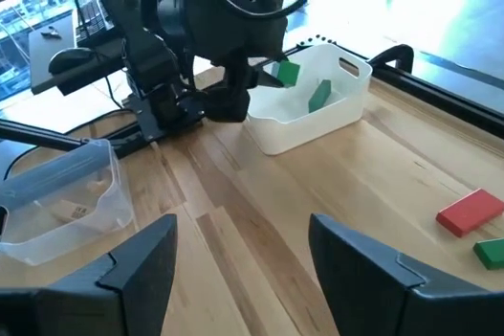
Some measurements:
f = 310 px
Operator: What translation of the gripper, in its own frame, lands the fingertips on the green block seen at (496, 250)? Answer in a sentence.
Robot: Expressed in the hand's own frame, the displacement to the green block seen at (496, 250) is 0.266 m right, 0.124 m down and 0.164 m forward.
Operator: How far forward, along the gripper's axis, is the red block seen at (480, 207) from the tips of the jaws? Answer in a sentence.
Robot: Along where the gripper points, the separation between its tips and the red block seen at (480, 207) is 0.208 m.
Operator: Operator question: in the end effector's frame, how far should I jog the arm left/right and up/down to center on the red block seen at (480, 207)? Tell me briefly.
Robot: It's 0.278 m right and 0.099 m down.
